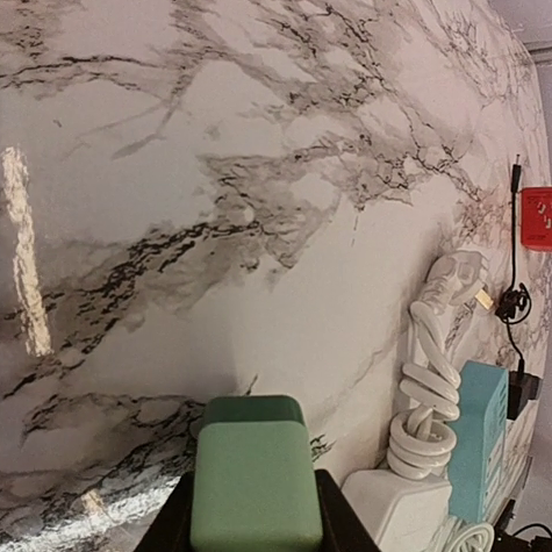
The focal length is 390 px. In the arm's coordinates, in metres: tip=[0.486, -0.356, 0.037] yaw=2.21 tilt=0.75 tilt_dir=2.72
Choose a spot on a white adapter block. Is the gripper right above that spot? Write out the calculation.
White adapter block: pixel (401, 511)
Spot straight below the gripper: (199, 448)
Offset right in the image ≈ 0.080 m
Offset up in the image ≈ -0.053 m
Image right, in the arm's axes = (cos(yaw), sin(yaw)) = (cos(2.21), sin(2.21)) = (-0.597, 0.803)
Image up, in the arm's axes = (-sin(yaw), cos(yaw)) = (-0.803, -0.597)
Move = offset right × image right + offset up × image up = 0.080 × (-0.597, 0.803) + (-0.053) × (-0.803, -0.597) = (-0.005, 0.096) m
New position = tip + move = (0.486, -0.356) + (-0.005, 0.096) = (0.481, -0.260) m
Distance to move = √((-0.005)² + 0.096²) = 0.096 m
Lined up (within 0.02 m)? 0.096 ≥ 0.02, so no
